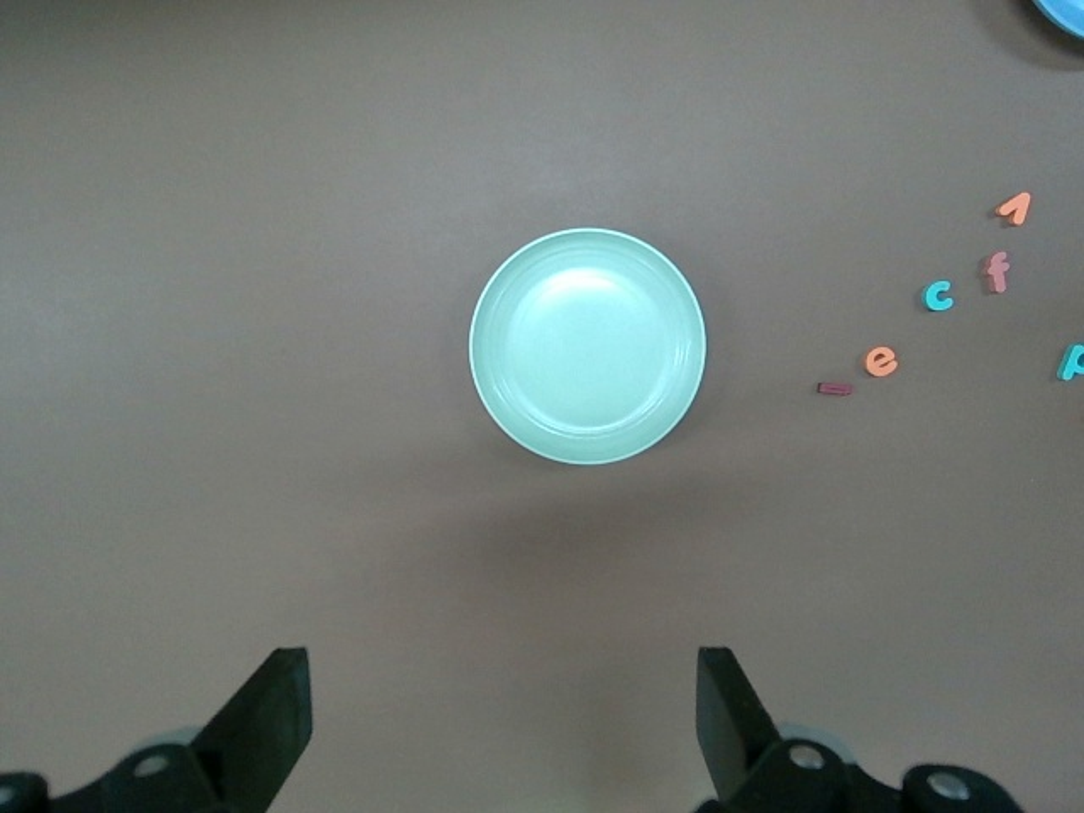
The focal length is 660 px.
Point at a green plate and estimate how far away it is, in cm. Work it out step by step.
Position in the image: (588, 346)
Opposite edges: (470, 346), (705, 346)
Apparent size = 705 - 470 = 235 px
True size ~ 19.6 cm
Depth = focal length * true size / apparent size = 660 * 19.6 / 235 = 55.0 cm
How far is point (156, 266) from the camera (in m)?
0.570
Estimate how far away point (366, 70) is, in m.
0.535
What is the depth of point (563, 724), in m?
0.638
